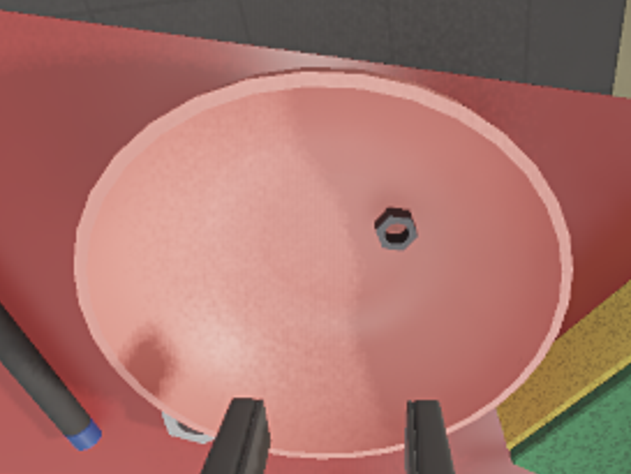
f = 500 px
1. How far off is the bowl at (303, 269) from whoever took this picture? I need it in centimetres. Leave out the unit.
18.4
2. Camera distance of the nut at (401, 237)? I need it in centimetres. Leave out the unit.
17.0
3. Would you say the marker at (5, 338) sits under 40 cm away from the camera? (yes/no)
Yes.
4. hey which is further back, the point at (139, 24) or the point at (84, 357)
point at (84, 357)
5. What's the depth to the point at (609, 424)? I need it in centimetres. Leave out the unit.
17.4
6. If you measured from the camera, would the point at (354, 227) or the point at (28, 412) be closer?
point at (354, 227)
7. Estimate the distance from the camera to the point at (391, 206). I need it in centimetres. Leave out the unit.
16.8
